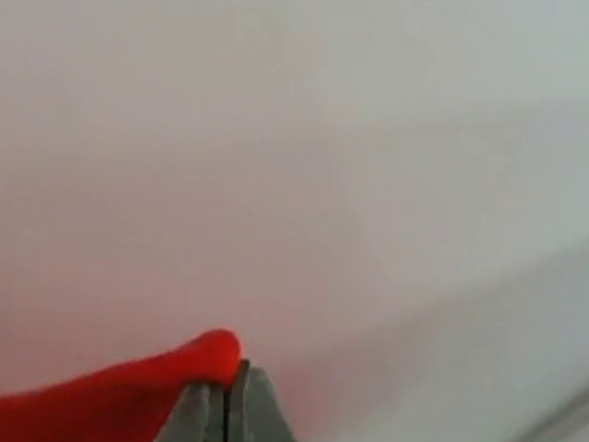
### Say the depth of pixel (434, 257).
~705 millimeters.

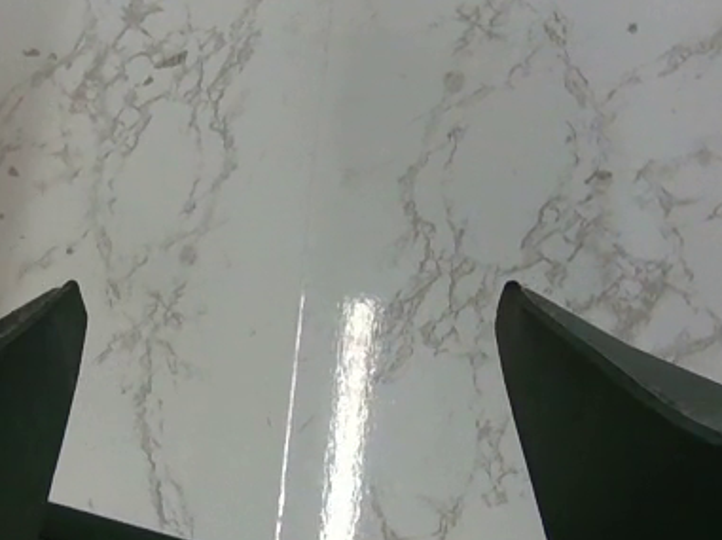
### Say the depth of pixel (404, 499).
~409 millimeters.

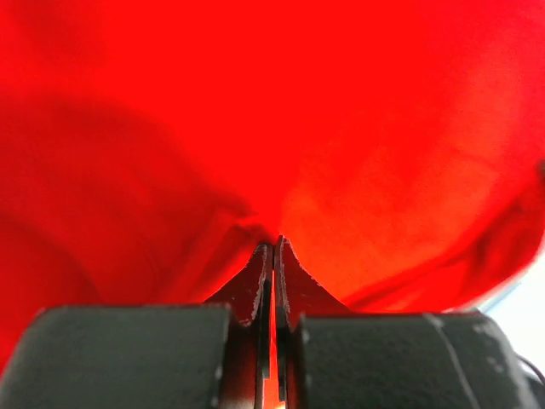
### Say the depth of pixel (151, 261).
~150 millimeters.

